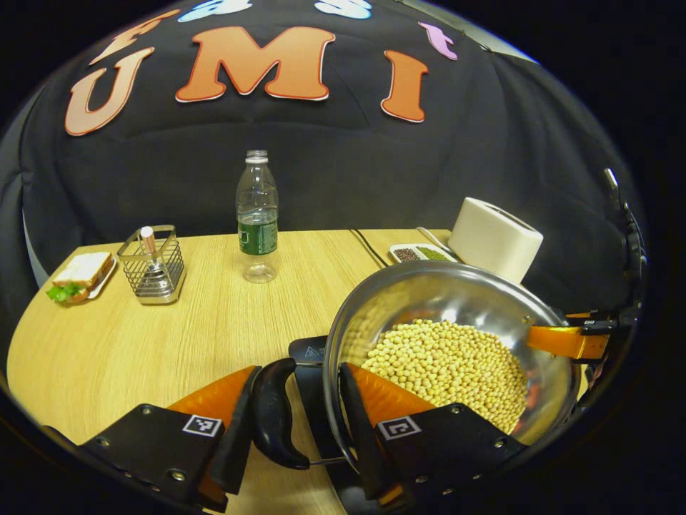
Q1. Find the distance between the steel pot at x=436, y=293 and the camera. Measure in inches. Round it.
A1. ~10 inches.

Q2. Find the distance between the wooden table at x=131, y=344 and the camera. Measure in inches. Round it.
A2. ~8 inches.

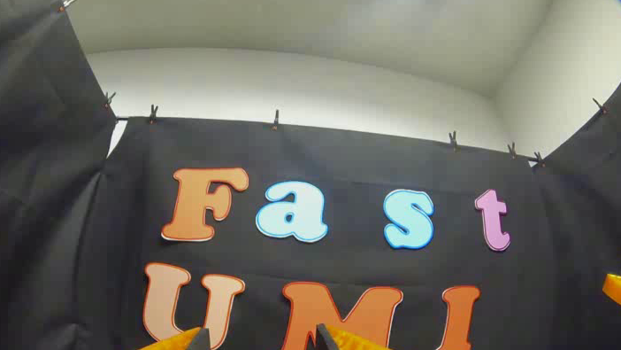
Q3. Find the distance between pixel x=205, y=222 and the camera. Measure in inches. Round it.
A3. ~33 inches.

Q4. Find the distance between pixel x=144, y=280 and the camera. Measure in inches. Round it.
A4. ~28 inches.

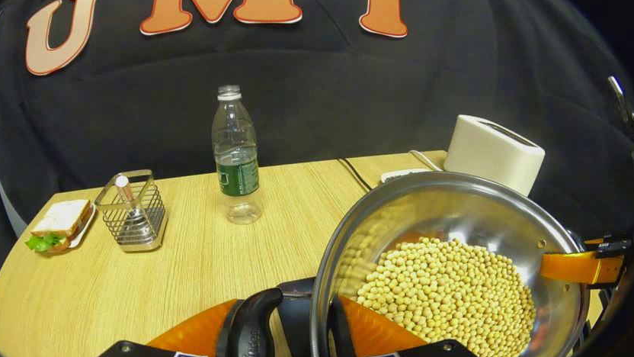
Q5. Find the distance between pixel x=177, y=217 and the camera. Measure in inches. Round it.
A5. ~15 inches.

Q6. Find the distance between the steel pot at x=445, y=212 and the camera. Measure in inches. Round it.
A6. ~9 inches.

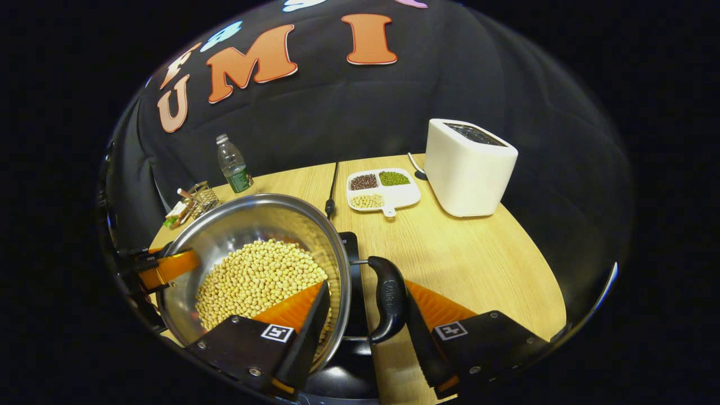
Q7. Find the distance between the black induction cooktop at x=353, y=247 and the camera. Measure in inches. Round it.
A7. ~9 inches.

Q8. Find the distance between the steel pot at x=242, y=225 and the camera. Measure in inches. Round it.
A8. ~9 inches.

